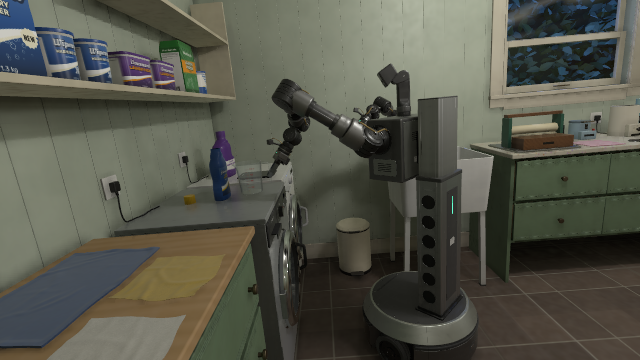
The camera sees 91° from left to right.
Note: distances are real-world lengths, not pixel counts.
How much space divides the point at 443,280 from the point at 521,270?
119.5cm

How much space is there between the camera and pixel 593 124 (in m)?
2.41

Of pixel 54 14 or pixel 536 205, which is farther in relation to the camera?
pixel 536 205

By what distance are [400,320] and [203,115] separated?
1.81 m

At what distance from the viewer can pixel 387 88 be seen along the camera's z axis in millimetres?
2355

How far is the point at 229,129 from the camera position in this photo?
242.7 cm

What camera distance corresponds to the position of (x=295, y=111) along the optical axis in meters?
1.27

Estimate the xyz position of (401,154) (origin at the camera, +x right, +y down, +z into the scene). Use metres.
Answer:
(0.336, -0.105, 1.307)

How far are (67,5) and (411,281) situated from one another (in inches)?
75.19

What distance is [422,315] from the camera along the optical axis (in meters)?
1.46

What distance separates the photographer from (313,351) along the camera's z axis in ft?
5.40

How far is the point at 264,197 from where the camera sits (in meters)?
1.45

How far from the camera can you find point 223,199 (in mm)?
1447

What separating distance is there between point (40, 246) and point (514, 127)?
237.0 centimetres

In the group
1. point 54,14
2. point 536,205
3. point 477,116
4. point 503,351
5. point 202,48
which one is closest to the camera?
point 54,14

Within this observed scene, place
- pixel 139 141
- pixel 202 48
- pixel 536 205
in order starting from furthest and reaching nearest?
pixel 202 48 → pixel 536 205 → pixel 139 141

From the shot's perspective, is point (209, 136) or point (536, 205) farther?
point (209, 136)

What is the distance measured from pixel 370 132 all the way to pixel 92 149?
1.04 meters

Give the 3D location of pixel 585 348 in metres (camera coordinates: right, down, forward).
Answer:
(1.270, 0.806, 1.515)

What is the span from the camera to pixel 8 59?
648mm

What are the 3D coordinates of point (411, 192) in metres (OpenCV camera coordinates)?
(0.551, 0.075, 1.905)

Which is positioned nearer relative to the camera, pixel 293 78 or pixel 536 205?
pixel 536 205

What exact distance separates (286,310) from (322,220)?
130.7 cm
